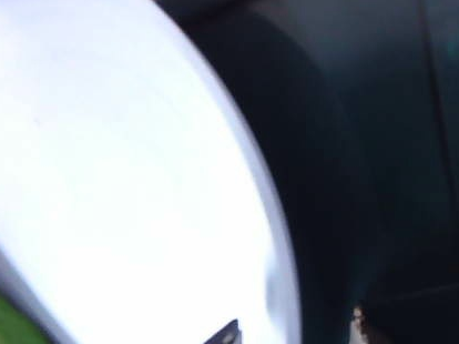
Question: Which image direction, left or right, takes a centred tool away from the plate located at (101, 193)?
Answer: right

Question: If something struck the plate located at (101, 193) on its right as seen in the photo, would the plate located at (101, 193) move toward the middle or the edge of the frame?
Answer: the edge

